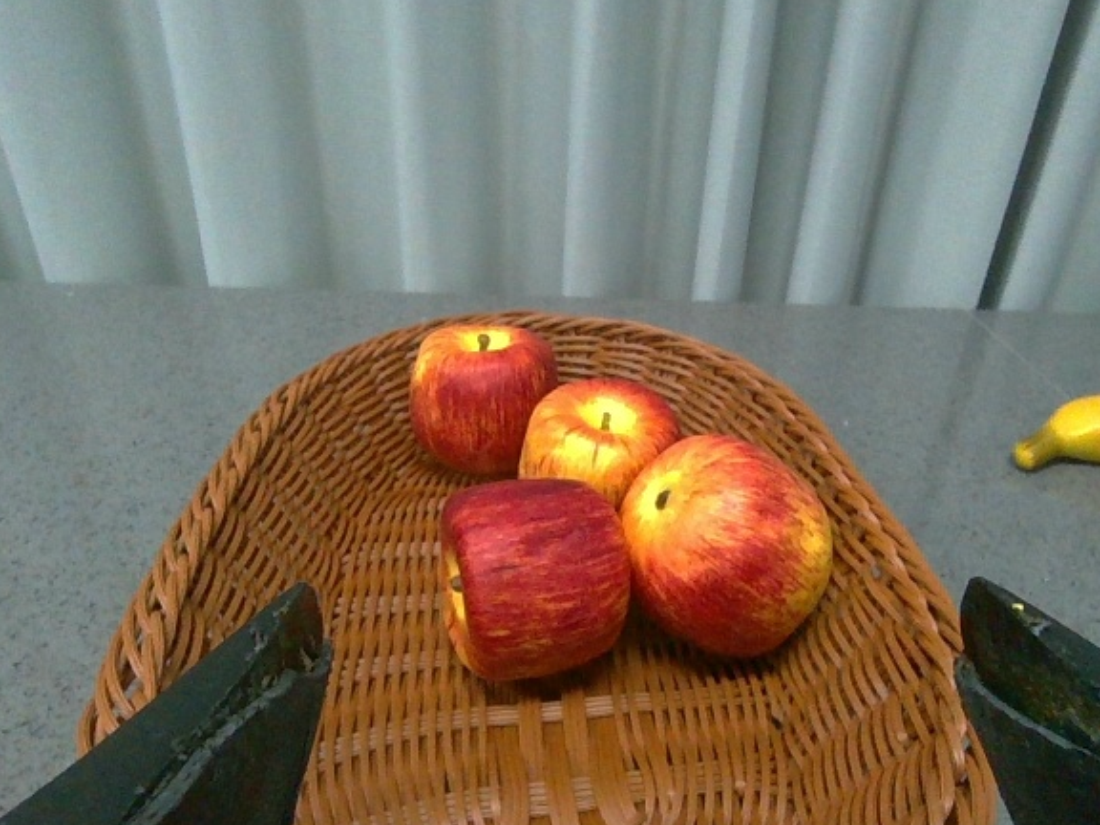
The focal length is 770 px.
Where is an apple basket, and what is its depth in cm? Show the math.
Position in the image: (824, 755)
Edge pixels: (137, 592), (948, 596)
Size in the image = √((948 - 137)² + (596 - 592)²) = 811 px
Real size ≈ 24.0 cm
Depth = focal length · real size / size in the image = 770 · 24.0 / 811 = 22.8 cm
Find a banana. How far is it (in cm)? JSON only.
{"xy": [1097, 428], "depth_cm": 41.0}
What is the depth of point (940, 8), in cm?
54.6
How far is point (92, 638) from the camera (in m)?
0.291
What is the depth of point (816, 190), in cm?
60.1
